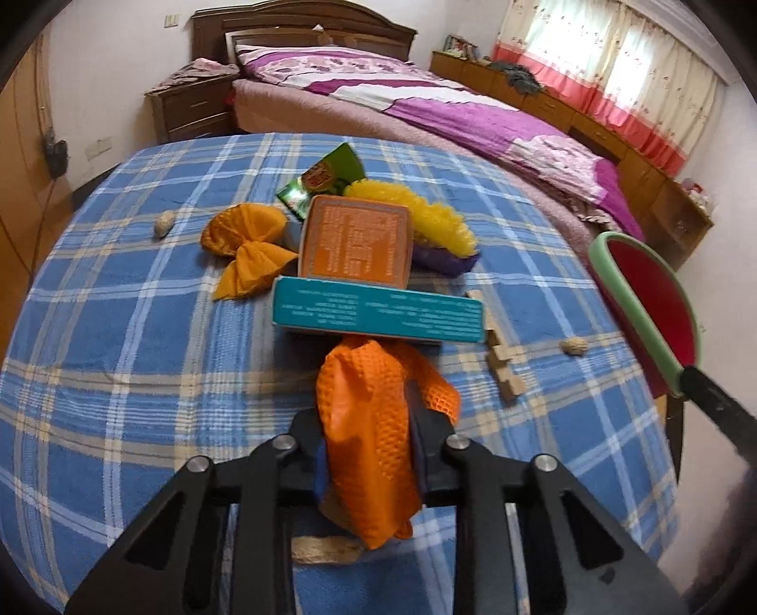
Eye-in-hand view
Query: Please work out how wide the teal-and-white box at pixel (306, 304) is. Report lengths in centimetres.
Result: About 1.9 centimetres
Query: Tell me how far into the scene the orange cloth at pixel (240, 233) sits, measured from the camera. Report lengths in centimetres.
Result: About 16.7 centimetres
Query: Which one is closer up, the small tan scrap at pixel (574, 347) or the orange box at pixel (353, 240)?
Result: The orange box
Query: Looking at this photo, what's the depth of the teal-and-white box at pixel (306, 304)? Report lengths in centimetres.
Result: About 11.0 centimetres
